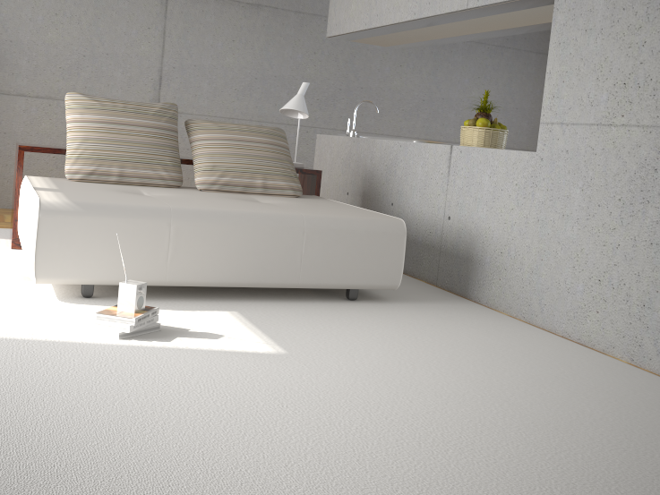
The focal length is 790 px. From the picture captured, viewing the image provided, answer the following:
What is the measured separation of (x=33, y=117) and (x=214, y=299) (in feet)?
13.4

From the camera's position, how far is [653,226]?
3.87 m

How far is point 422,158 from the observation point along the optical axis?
5918 millimetres

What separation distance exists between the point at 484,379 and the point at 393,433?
0.89 meters

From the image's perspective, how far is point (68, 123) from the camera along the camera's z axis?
17.7ft

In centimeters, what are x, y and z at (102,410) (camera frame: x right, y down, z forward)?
(-75, 53, 264)

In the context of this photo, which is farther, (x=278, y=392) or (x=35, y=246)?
(x=35, y=246)

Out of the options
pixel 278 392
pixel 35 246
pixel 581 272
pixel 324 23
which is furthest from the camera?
pixel 324 23

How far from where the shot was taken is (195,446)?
2426mm

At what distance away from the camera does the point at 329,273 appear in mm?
4666

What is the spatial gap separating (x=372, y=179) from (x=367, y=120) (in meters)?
2.48

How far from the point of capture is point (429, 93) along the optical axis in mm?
9250

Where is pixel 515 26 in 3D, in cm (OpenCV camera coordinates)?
(141, -168, 592)

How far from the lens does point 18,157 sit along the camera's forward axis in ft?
17.6

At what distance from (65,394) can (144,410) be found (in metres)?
0.30

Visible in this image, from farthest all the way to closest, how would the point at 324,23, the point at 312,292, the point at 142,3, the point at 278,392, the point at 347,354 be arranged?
the point at 324,23 > the point at 142,3 > the point at 312,292 > the point at 347,354 > the point at 278,392

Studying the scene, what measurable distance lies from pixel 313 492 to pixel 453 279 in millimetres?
3436

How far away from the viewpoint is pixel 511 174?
491cm

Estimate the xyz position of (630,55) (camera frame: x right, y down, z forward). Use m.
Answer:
(1.55, -0.99, 4.03)

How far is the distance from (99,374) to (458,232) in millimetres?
3052

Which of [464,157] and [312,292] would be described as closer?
[312,292]

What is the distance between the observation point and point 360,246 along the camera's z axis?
4.72 meters

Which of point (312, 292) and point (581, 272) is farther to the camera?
point (312, 292)
